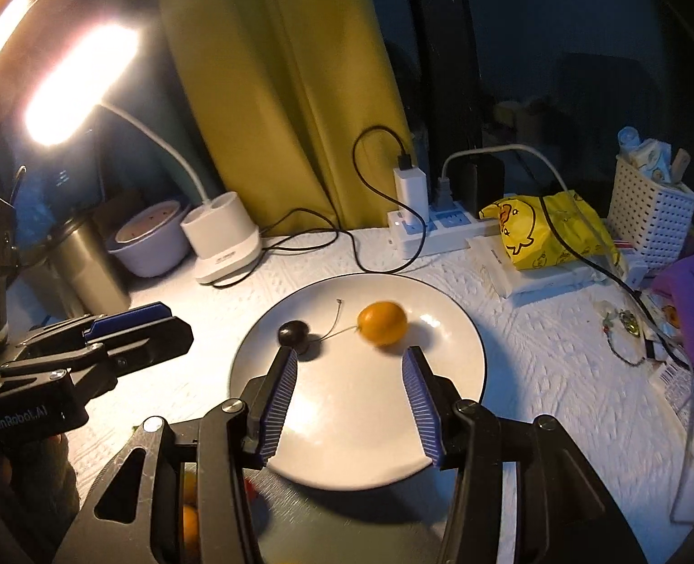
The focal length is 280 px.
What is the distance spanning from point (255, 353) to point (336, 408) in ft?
0.254

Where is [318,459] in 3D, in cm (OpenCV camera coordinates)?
(-1.8, 10.7, 14.4)

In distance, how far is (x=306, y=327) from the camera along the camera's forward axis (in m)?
0.214

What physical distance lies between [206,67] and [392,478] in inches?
15.53

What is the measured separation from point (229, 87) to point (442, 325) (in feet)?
1.055

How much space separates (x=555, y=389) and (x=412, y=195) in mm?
226

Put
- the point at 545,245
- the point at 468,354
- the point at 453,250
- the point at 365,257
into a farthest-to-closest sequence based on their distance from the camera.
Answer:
the point at 365,257, the point at 453,250, the point at 545,245, the point at 468,354

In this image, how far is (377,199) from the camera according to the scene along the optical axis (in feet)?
1.087

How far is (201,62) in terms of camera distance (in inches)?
8.15

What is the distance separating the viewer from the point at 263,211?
374 millimetres

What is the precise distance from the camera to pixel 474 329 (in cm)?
17.5

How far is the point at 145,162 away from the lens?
0.362 meters

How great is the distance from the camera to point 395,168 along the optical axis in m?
0.294

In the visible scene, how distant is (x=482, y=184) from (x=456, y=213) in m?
0.052

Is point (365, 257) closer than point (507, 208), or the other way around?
point (507, 208)

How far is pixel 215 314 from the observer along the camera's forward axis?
0.927ft

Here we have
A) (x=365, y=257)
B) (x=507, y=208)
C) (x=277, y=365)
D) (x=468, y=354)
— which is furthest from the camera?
(x=365, y=257)

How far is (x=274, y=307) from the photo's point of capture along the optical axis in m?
0.231

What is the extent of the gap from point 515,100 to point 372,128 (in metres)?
0.241

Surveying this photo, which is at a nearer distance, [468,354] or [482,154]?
[468,354]

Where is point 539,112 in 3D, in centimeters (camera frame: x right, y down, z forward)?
(29.1, -25.6, 28.8)

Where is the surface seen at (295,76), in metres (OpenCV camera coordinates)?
(-0.056, -0.220, 0.237)

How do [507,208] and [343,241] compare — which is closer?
[507,208]
